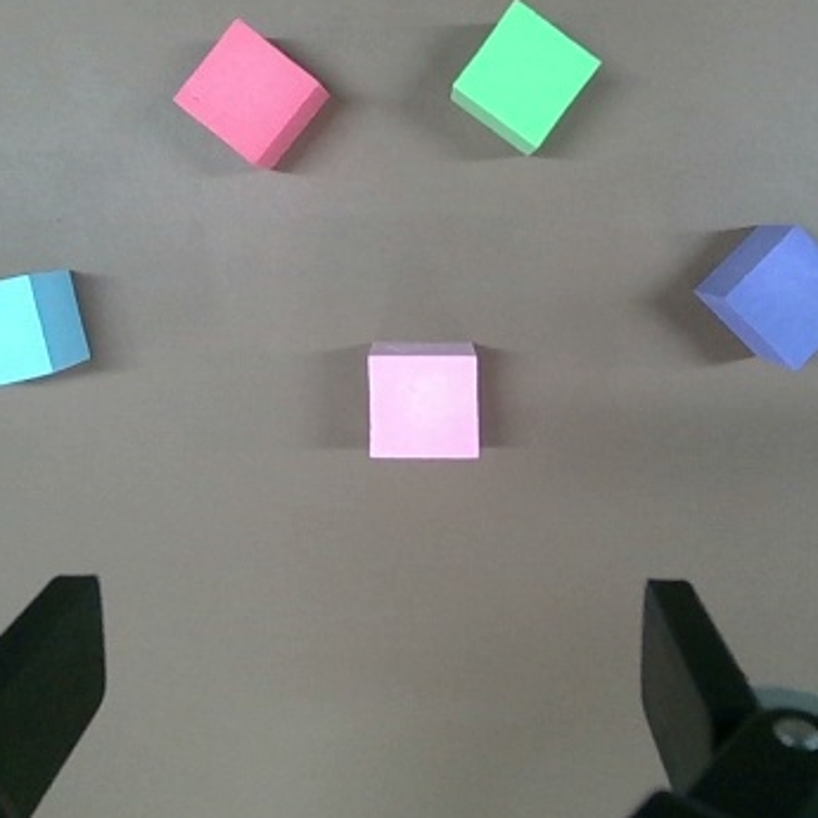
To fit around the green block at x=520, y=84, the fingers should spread 5.8 centimeters.
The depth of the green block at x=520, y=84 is 51.3 centimeters.
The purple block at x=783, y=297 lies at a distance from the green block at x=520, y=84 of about 19.3 centimeters.
